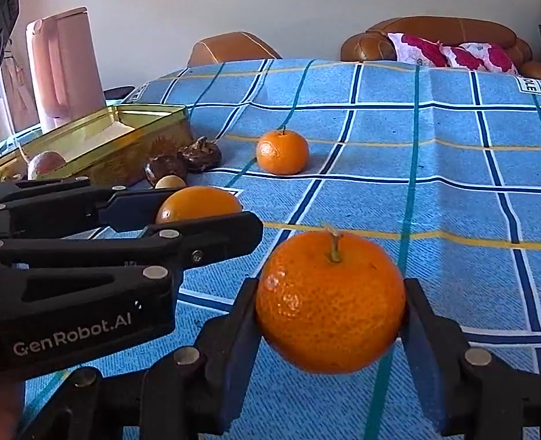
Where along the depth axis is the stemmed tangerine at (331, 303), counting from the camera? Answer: 9.0cm
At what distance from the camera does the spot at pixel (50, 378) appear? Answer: 15.4cm
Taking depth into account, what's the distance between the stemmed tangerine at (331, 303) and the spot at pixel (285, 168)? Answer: 23.1cm
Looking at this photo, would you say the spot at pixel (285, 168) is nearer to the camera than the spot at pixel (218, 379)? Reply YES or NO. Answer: NO
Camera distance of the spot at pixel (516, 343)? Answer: 13.3cm
